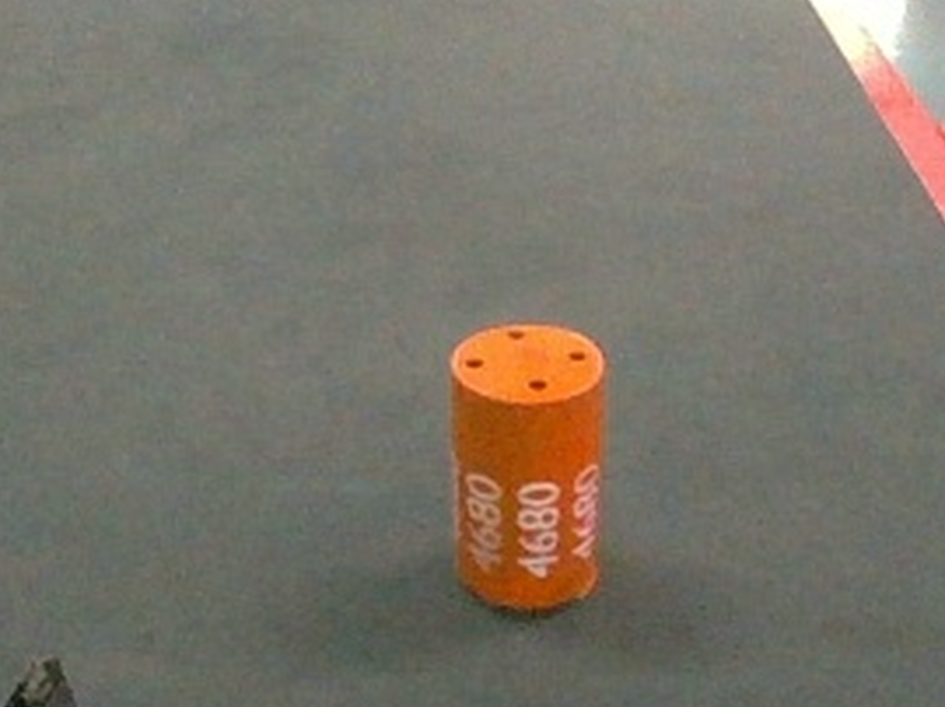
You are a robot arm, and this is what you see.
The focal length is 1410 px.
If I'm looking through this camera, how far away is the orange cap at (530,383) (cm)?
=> 40.3 centimetres.
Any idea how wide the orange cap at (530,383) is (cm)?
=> 4.2 centimetres.
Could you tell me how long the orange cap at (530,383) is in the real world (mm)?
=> 88 millimetres.
